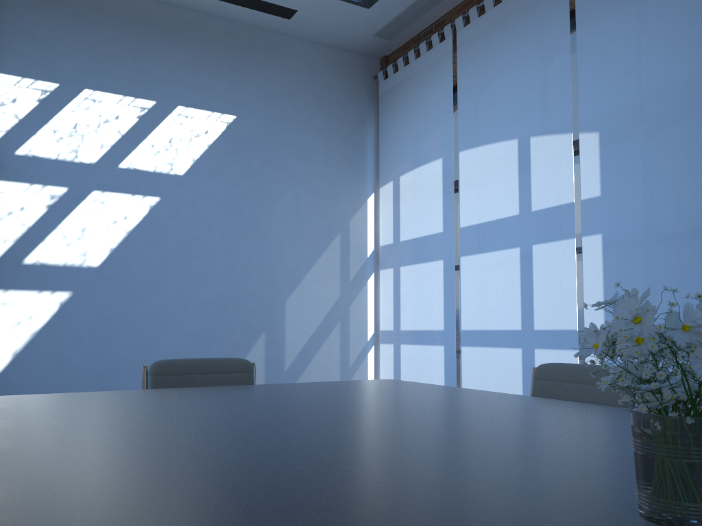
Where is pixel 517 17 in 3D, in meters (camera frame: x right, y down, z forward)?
(1.28, -2.08, 4.67)

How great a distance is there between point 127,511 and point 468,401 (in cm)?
150

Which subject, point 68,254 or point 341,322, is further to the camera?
point 341,322

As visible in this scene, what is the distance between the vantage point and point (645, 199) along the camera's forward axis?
3.67 metres

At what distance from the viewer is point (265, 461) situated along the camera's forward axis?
3.71 feet

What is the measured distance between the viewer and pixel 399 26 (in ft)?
19.2

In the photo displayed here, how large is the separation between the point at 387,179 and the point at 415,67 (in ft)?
3.61

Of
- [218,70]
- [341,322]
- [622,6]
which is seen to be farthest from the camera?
[341,322]

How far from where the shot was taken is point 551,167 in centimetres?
432

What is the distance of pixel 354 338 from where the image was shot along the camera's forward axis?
20.3 feet

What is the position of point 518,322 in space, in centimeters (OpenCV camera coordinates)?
(125, 27, 454)

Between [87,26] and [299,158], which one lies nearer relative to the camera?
[87,26]

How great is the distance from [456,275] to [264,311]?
1925 mm

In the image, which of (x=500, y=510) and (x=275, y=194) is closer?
(x=500, y=510)

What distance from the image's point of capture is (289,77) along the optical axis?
602 cm

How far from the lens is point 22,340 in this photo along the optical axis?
15.5 feet

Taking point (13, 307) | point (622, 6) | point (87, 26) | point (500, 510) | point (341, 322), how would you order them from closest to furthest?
point (500, 510) < point (622, 6) < point (13, 307) < point (87, 26) < point (341, 322)

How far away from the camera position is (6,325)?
15.4 ft

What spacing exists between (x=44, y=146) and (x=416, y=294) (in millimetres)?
3404

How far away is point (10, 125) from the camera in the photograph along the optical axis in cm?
479

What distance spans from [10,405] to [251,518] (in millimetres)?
1568

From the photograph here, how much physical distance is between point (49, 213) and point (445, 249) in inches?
130

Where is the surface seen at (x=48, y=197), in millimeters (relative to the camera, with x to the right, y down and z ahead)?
(-2435, -722, 4887)
